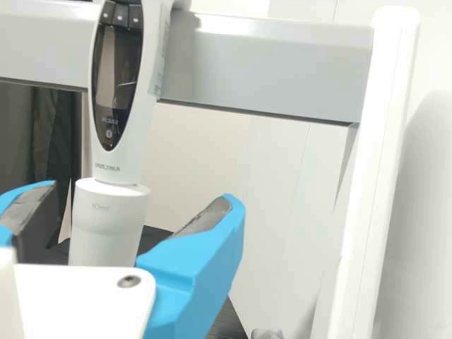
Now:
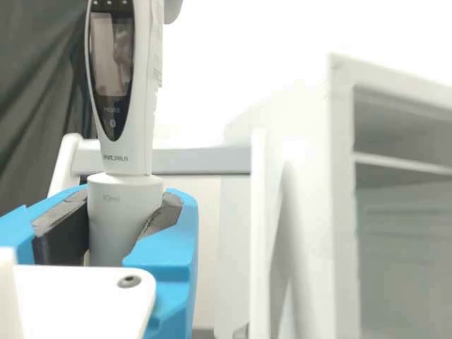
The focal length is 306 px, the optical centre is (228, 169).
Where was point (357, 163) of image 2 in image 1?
out of view
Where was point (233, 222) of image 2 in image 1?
[271, 161]
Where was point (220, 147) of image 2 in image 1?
[288, 47]
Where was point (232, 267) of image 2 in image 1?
[261, 226]
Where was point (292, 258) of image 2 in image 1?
[399, 300]
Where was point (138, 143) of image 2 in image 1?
moved
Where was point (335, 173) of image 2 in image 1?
out of view
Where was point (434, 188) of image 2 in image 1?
out of view
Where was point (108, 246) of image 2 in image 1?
moved
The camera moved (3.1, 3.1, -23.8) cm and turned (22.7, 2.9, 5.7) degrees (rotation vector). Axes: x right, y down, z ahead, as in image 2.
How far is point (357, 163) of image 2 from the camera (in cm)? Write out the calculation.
Same point in image 1: out of view, so can't triangulate
Estimated depth ≈ 37.8 cm
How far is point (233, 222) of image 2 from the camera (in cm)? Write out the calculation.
Same point in image 1: (271, 161)
Lens distortion: small
Corrected for the turn = (271, 161) rotated by (-22.7, -2.9, -5.7) degrees = (263, 283)
Parallax in y = 283 - 222 = 61 px
Pixels from centre = 283 - 169 = 114 px
Depth = (focal length · move down - pixels from centre · move ahead) / parallax = (306 · 3.1 - 114 · (-23.8)) / 61 = (948.6 - (-2713.2)) / 61 = 3661.8 / 61 = 60.0 cm
